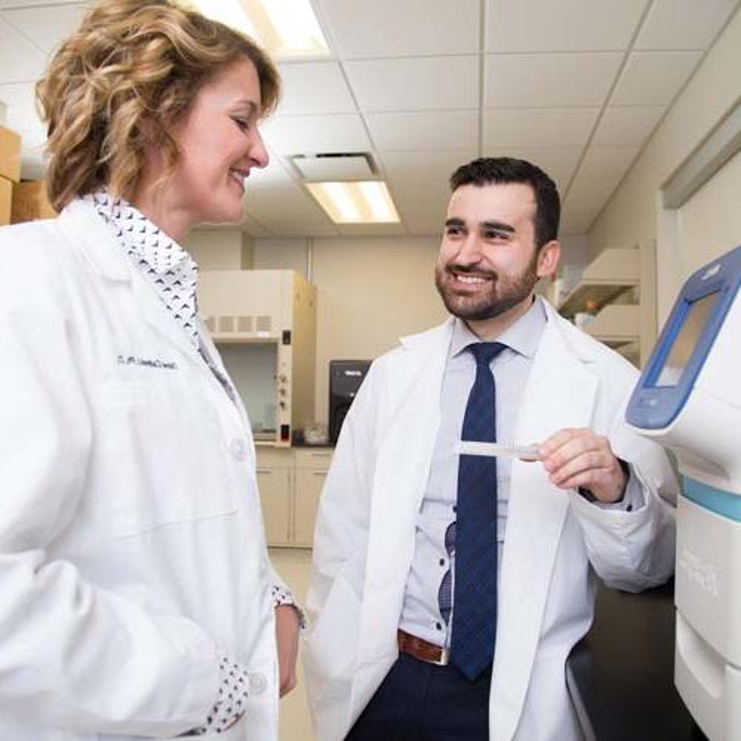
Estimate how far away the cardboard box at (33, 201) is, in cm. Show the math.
Edge pixels: (11, 212), (54, 212)
Actual span ≈ 17.3 cm
Apparent span = 54 − 11 = 43 px
Focal length ≈ 670 px
Depth = focal length × actual span ÷ apparent span = 670 × 17.3 ÷ 43 = 269.6 cm
